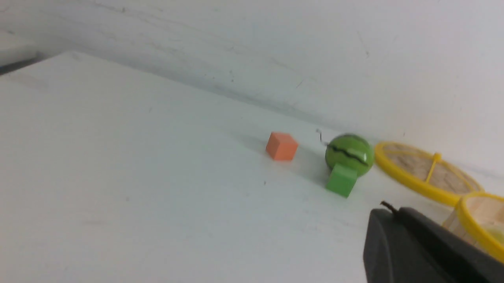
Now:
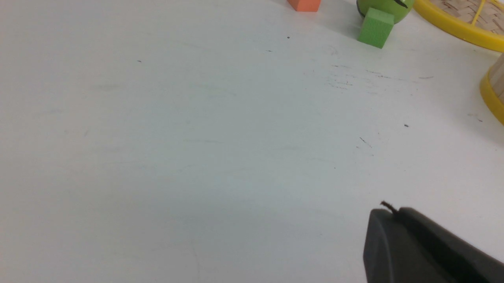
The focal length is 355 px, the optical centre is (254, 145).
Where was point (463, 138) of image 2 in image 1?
out of view
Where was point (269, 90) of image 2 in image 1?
[245, 232]
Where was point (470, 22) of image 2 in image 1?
[424, 180]
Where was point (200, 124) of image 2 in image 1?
[177, 263]
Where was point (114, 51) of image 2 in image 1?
[108, 186]
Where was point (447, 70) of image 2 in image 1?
hidden
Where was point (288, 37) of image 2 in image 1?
[265, 181]
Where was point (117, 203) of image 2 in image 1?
out of view
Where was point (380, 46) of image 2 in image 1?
[346, 196]
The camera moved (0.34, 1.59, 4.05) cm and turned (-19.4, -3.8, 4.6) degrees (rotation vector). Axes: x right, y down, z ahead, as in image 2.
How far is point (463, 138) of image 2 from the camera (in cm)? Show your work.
Match in image 1: out of view, so can't triangulate
Estimated depth ≈ 36.2 cm
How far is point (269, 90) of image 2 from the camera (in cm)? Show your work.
Match in image 1: (245, 232)
Lens distortion: small
Corrected for the turn = (245, 232) rotated by (19.4, 3.8, -4.6) degrees = (271, 110)
Shift in y = 110 − 90 = 20 px
Pixels from centre = 110 − 145 = -35 px
Depth = (focal length × move down − pixels from centre × move ahead) ÷ shift = (355 × 1.59 − (-35) × 4.05) ÷ 20 = (564.45 − (-141.75)) ÷ 20 = 706.2 ÷ 20 = 35.3 cm
